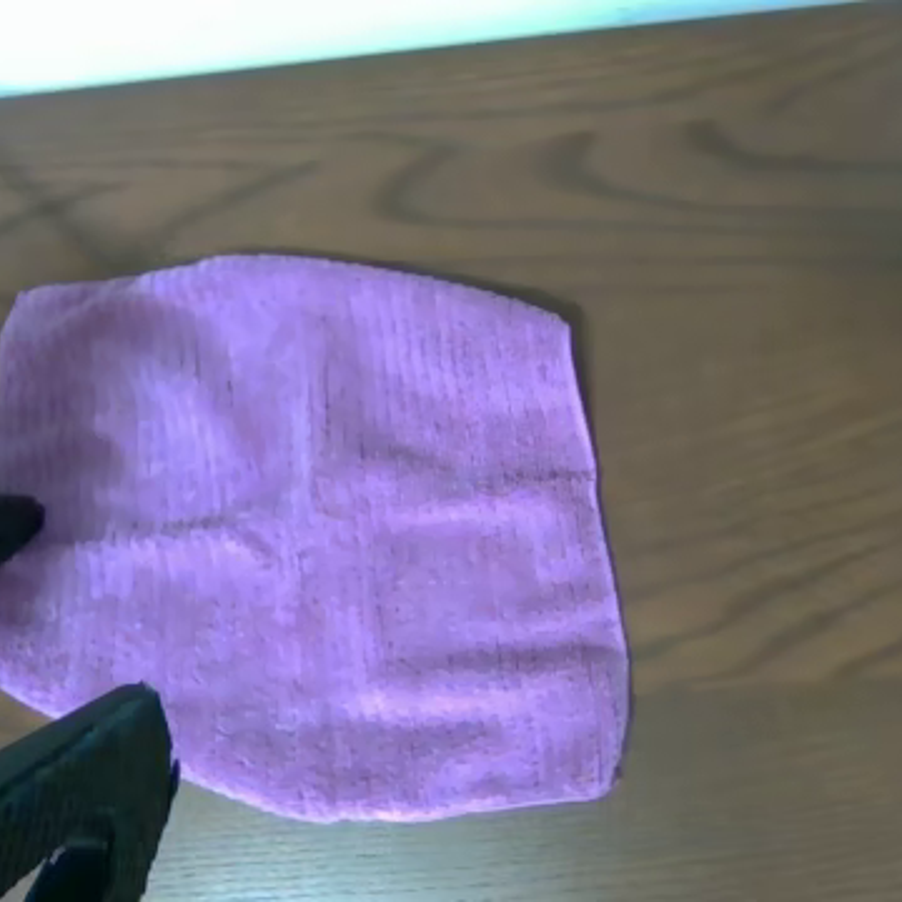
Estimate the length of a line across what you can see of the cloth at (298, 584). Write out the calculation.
True span ≈ 27.2 cm
Endpoints: (298, 256), (298, 818)
Apparent span = 818 − 256 = 562 px
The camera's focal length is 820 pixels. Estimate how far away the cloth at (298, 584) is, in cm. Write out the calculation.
Distance from the camera = focal length × true span / apparent span = 820 × 27.2 / 562 = 39.7 cm
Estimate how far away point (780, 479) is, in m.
0.385
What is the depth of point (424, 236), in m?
0.426
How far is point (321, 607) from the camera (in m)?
0.384
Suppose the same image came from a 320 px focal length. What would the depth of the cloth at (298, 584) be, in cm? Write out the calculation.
Distance from the camera = focal length × true span / apparent span = 320 × 27.2 / 562 = 15.5 cm
